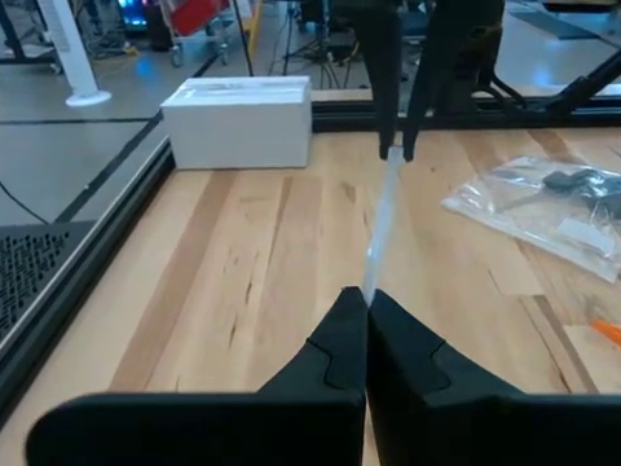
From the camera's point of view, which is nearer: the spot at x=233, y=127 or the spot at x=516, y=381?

spot at x=516, y=381

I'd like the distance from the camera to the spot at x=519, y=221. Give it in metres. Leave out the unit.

0.389

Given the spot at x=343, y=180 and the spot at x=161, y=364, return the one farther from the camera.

spot at x=343, y=180

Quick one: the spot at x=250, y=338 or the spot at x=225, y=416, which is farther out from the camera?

spot at x=250, y=338

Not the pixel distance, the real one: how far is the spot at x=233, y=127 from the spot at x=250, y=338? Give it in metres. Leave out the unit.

0.268

